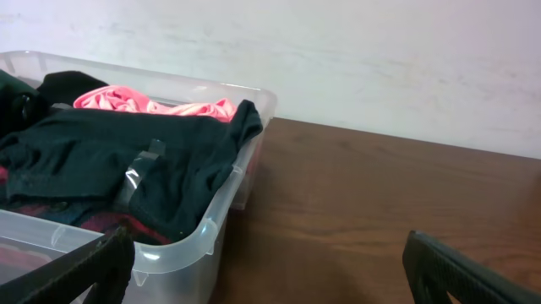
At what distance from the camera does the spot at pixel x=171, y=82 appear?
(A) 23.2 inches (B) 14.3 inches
(B)

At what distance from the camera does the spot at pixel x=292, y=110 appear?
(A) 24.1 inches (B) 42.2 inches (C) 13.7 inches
(A)

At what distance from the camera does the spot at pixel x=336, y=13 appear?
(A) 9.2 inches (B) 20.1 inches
(B)

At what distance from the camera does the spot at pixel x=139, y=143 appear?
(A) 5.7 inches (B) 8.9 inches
(B)

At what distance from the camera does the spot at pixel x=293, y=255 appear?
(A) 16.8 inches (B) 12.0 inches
(B)

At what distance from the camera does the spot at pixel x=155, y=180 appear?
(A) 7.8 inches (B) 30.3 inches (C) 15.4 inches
(A)

